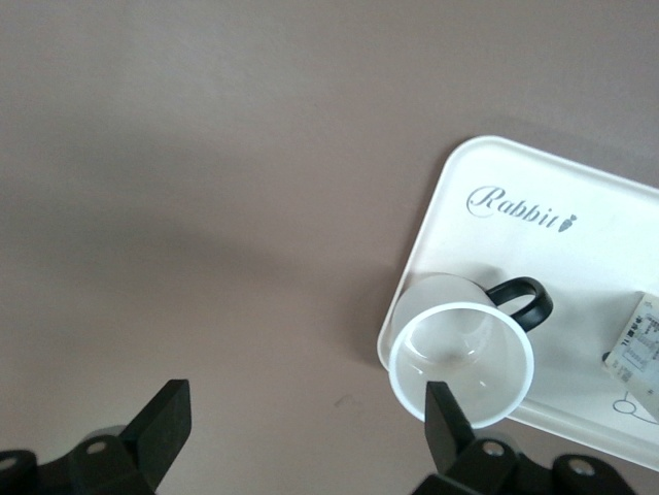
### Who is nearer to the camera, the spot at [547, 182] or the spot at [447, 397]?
Comparing the spot at [547, 182] and the spot at [447, 397], the smaller distance from the camera belongs to the spot at [447, 397].

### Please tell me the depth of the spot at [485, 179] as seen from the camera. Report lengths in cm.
The estimated depth of the spot at [485, 179] from the camera is 32.1 centimetres.

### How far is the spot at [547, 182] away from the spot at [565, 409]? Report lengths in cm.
Measured in 3D, the distance from the spot at [547, 182] to the spot at [565, 409] is 20.5 centimetres.

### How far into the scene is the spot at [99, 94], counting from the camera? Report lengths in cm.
Seen from the camera, the spot at [99, 94] lies at a depth of 34.6 centimetres.

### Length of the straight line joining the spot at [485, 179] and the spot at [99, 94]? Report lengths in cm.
The spot at [485, 179] and the spot at [99, 94] are 33.8 centimetres apart.

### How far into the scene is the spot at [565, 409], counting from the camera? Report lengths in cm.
The distance from the camera to the spot at [565, 409] comes out to 35.6 centimetres.

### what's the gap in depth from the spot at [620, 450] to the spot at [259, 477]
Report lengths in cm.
Along the depth axis, the spot at [259, 477] lies beyond the spot at [620, 450] by 5.8 centimetres.

